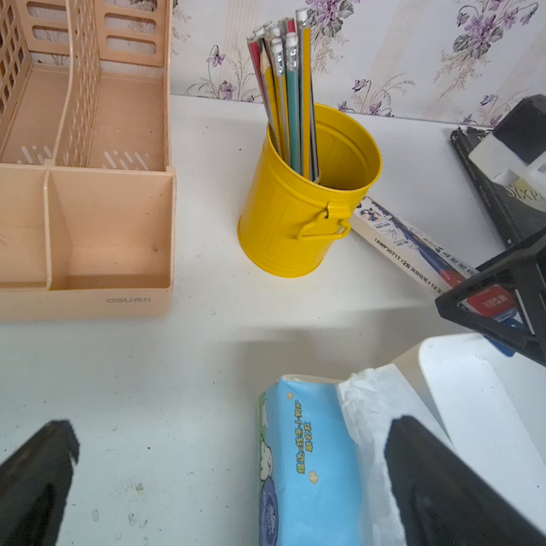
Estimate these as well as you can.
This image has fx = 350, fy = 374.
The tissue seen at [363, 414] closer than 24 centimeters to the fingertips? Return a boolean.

true

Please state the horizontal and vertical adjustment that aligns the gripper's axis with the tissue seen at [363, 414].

7.2 centimeters right / 8.3 centimeters down

